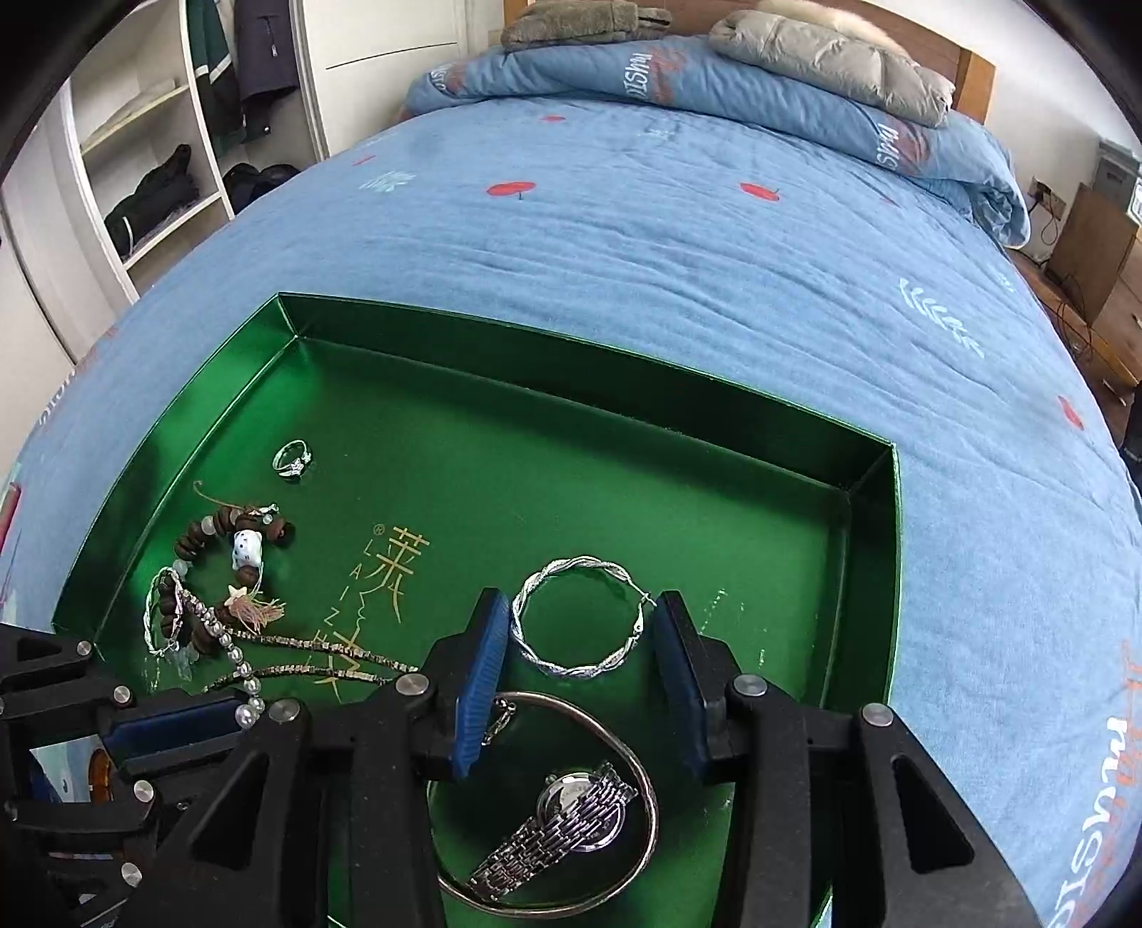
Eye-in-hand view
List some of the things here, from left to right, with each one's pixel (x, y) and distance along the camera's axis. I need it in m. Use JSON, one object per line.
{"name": "brown bead bracelet", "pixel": [227, 520], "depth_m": 0.134}
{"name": "silver ring", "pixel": [290, 461], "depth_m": 0.158}
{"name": "silver wristwatch", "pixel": [585, 812], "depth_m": 0.088}
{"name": "silver bangle", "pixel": [617, 658], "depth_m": 0.119}

